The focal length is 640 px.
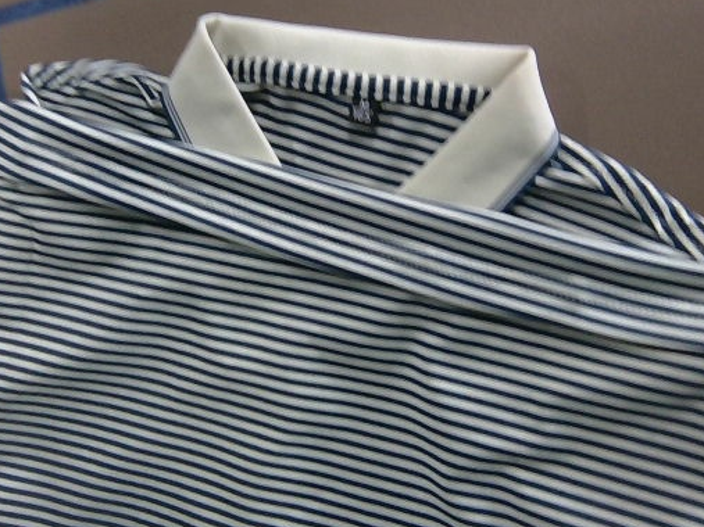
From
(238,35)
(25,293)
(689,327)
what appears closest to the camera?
(689,327)

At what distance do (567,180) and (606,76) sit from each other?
5.1 centimetres

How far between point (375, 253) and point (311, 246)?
30mm

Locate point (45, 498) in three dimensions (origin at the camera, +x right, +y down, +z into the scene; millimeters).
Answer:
(-159, 122, 331)

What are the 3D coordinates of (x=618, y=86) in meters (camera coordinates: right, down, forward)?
(0.121, -0.080, 0.292)

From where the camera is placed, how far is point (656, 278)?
0.929 feet

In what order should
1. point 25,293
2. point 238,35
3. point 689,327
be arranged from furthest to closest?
1. point 25,293
2. point 238,35
3. point 689,327

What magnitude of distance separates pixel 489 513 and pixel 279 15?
25.7 cm

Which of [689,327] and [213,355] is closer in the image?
[689,327]

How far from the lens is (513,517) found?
11.59 inches

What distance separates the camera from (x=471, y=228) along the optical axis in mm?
294

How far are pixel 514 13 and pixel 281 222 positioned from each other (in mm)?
147

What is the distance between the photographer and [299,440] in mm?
311

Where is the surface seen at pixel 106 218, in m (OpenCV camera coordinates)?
(-0.123, -0.023, 0.318)

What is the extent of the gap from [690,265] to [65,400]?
1.001ft

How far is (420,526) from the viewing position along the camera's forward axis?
304 mm

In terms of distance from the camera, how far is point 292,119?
312 mm

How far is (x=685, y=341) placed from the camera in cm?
27.9

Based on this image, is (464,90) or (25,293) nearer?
(464,90)

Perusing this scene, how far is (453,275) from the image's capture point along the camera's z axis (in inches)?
11.60

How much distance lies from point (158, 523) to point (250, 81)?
22.5cm

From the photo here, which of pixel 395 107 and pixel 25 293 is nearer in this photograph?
pixel 395 107

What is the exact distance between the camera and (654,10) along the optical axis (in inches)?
11.37
